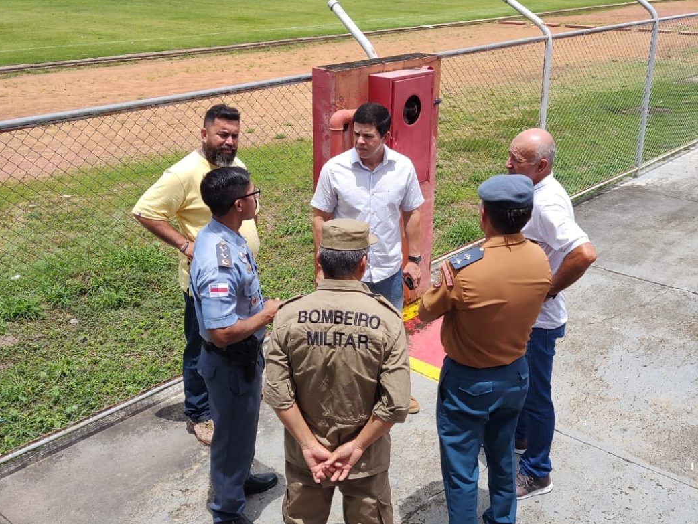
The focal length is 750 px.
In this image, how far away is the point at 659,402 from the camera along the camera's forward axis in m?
4.75

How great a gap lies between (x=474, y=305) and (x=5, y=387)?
3363mm

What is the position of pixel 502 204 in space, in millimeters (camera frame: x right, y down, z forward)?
(609, -228, 2977)

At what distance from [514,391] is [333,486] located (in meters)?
0.87

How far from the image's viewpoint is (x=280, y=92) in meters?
14.7

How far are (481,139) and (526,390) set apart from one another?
26.5ft

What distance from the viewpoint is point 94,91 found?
14.4 metres

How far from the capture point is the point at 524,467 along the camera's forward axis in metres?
3.96

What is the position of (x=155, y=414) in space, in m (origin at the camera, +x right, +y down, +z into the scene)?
(-1.19, 0.94, 4.65)

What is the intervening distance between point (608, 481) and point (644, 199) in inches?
211

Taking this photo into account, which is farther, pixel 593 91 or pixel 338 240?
pixel 593 91

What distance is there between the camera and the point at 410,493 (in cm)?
392

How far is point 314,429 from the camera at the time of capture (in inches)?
112

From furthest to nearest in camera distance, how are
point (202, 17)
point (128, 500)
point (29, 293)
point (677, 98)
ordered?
point (202, 17), point (677, 98), point (29, 293), point (128, 500)

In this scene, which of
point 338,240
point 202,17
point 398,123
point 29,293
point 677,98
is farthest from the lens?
point 202,17

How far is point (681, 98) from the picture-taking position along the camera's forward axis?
46.1 ft

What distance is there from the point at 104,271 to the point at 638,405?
440 centimetres

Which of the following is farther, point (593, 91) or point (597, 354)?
point (593, 91)

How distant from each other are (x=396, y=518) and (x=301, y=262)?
3.43 m

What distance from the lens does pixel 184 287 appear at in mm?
4291

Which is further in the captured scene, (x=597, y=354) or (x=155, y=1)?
(x=155, y=1)

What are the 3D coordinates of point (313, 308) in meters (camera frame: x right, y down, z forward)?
(-0.12, 0.17, 2.68)

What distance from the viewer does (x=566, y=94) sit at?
1426 centimetres
